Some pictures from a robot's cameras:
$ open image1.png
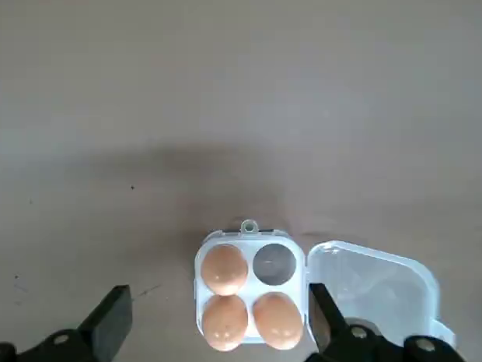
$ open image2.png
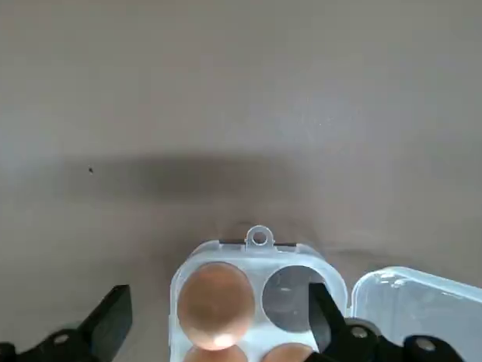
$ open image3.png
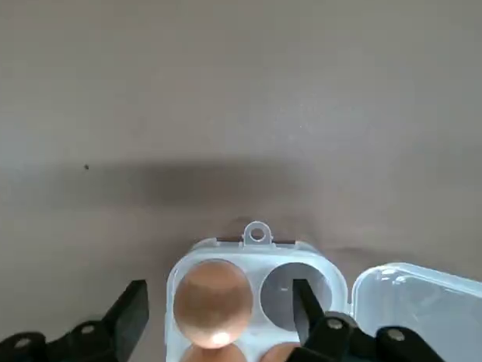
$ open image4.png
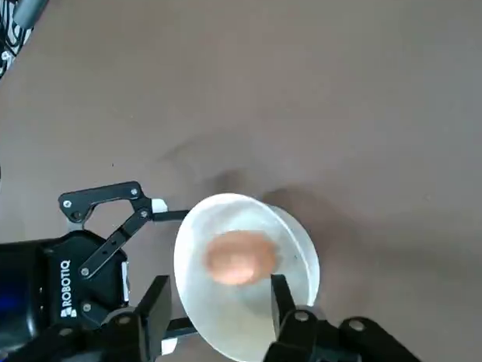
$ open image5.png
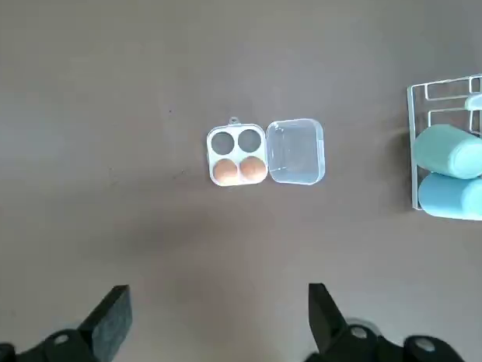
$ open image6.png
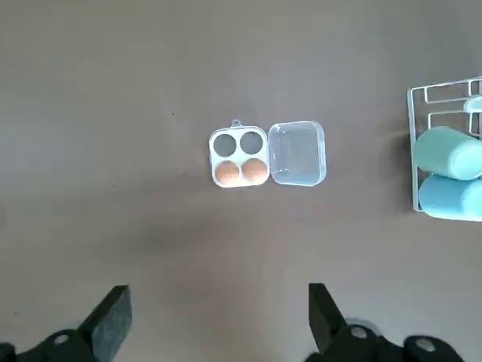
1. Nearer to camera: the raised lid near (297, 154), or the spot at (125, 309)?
The spot at (125, 309) is closest.
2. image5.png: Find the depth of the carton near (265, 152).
The carton near (265, 152) sits about 20.6 inches away.
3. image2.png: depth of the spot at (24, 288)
It's roughly 8.2 inches from the lens.
